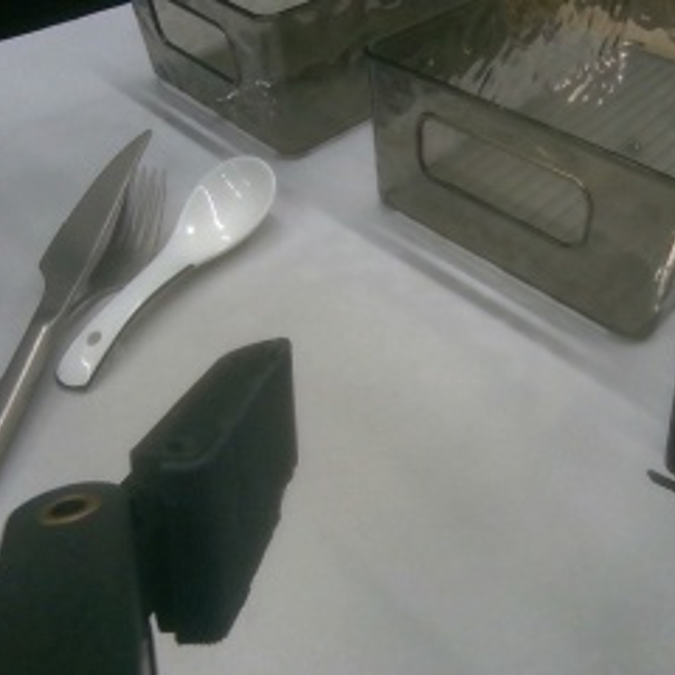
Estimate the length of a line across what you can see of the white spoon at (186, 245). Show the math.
True size ~ 13.1 cm
Opposite edges: (56, 376), (267, 166)
Size in pixels = sqrt((267 - 56)**2 + (376 - 166)**2) = 298 px
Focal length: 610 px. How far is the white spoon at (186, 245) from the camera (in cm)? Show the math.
Distance from the camera = focal length * true size / size in pixels = 610 * 13.1 / 298 = 26.8 cm
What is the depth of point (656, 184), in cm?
19.7
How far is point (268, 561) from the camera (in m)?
0.189
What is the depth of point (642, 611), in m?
0.179
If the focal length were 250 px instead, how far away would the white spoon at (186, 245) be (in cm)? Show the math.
Distance from the camera = focal length * true size / size in pixels = 250 * 13.1 / 298 = 11.0 cm
